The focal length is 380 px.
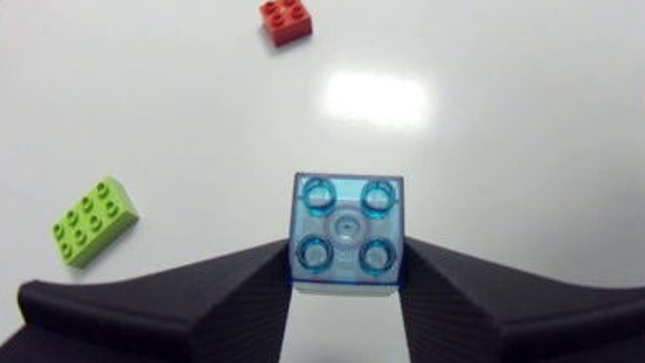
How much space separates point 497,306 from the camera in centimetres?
4.3

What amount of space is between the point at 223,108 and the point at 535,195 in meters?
0.224

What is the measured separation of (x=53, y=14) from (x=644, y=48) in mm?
645

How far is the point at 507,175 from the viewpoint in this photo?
0.227 m

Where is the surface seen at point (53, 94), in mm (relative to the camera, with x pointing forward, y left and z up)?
(277, 252, 73)

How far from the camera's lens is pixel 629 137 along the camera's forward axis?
22.7 cm

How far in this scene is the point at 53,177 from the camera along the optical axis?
24.9 centimetres

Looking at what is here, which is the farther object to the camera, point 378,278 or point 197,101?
point 197,101

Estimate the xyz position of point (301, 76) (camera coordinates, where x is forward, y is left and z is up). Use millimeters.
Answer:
(262, 16, 75)

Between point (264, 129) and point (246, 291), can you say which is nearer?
point (246, 291)

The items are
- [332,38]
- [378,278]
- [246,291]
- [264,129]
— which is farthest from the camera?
[332,38]

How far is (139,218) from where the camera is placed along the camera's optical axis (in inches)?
9.22

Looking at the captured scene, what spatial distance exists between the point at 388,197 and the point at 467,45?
0.708 ft

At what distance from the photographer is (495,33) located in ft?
0.871

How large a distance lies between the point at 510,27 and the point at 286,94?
19.6 cm

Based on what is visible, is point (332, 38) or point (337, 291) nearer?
point (337, 291)

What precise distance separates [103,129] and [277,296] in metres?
0.246

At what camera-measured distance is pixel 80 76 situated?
0.280 meters

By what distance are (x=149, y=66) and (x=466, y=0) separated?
0.901 feet

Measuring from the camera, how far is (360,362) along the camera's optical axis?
19.8cm

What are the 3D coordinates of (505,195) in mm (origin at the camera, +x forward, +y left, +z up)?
(223, -118, -11)

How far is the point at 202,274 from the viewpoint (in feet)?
0.210

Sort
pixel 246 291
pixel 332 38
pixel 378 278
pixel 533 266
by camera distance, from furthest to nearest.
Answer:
pixel 332 38 → pixel 533 266 → pixel 378 278 → pixel 246 291
